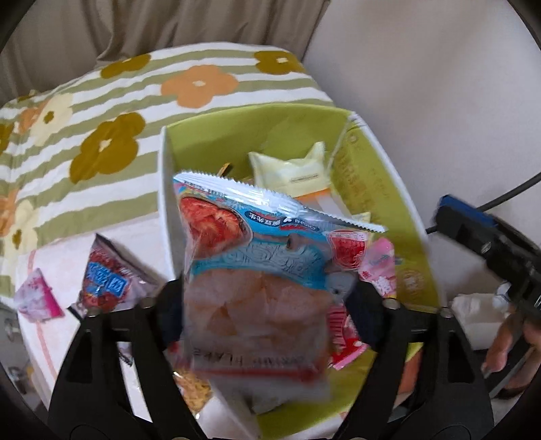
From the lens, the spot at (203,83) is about 26.6 inches away.
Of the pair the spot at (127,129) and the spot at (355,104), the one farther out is the spot at (355,104).
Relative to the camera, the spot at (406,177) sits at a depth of 27.7 inches.
